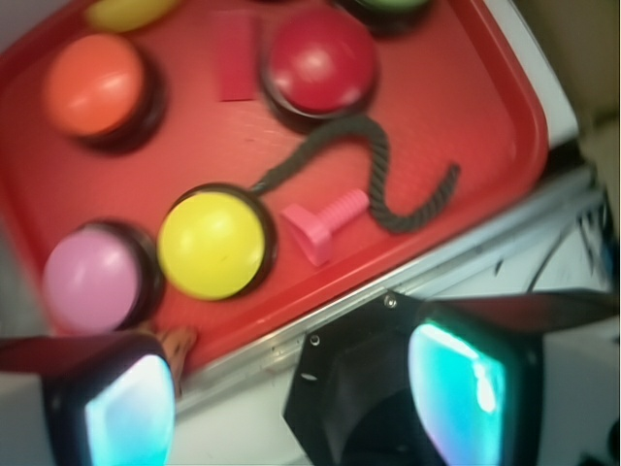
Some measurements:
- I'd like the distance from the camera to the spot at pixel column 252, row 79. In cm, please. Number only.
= 23.4
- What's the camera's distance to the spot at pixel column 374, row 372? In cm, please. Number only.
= 18.5
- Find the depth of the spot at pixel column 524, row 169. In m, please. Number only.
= 0.232
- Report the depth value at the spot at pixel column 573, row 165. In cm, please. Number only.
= 23.6
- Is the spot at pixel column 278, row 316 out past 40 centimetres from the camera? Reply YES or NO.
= NO
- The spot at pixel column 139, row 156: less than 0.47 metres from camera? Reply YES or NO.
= YES
